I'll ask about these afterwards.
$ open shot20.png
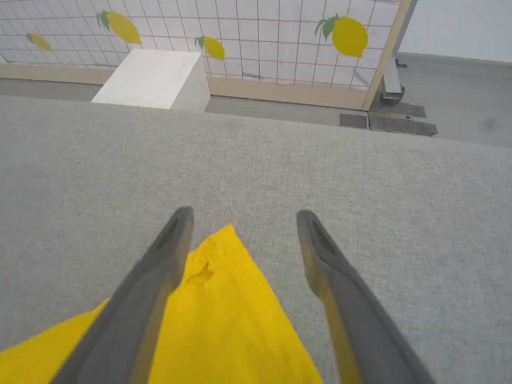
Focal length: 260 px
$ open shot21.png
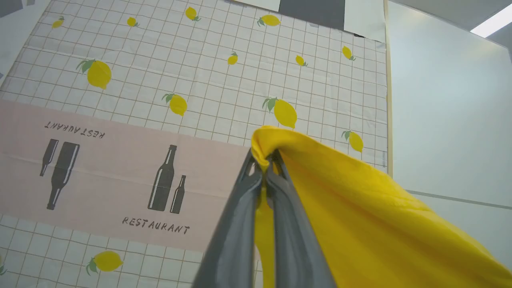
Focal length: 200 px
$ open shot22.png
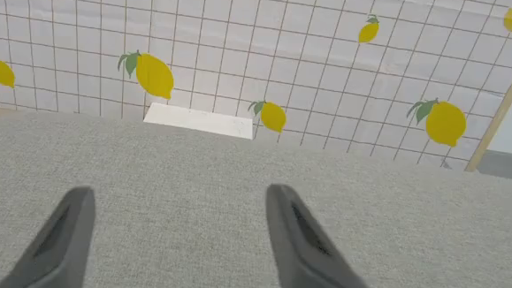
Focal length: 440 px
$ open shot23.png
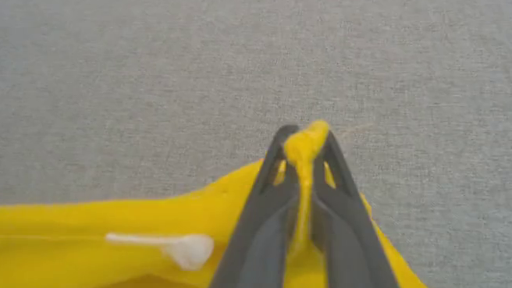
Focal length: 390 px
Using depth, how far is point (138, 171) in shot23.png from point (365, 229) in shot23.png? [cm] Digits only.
15.6

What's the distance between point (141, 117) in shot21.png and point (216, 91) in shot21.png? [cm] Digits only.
20.8

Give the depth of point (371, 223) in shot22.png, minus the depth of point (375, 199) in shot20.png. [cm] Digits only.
12.3

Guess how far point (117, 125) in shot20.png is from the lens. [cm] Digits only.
26.8

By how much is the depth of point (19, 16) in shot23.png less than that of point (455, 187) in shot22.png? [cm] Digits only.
8.7

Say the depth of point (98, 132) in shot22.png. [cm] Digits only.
39.7

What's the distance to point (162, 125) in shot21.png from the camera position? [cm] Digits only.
51.6

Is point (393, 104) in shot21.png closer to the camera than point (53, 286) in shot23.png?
no

